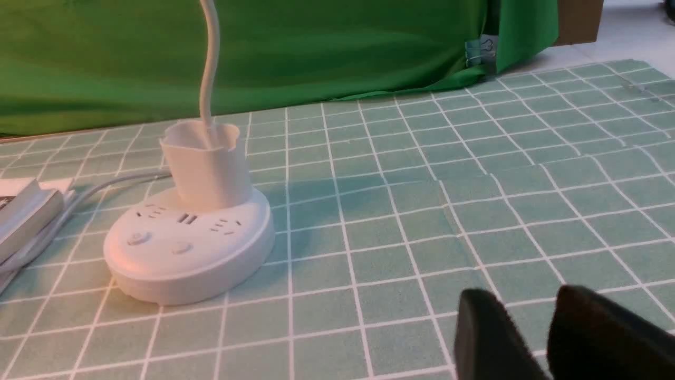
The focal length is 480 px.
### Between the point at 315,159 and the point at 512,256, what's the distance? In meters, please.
0.235 m

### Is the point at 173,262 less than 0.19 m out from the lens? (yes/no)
no

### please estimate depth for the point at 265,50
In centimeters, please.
60.3 cm

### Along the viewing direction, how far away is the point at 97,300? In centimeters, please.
36.8 cm

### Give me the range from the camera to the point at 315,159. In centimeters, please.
51.7 cm

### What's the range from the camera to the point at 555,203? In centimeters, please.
41.1 cm

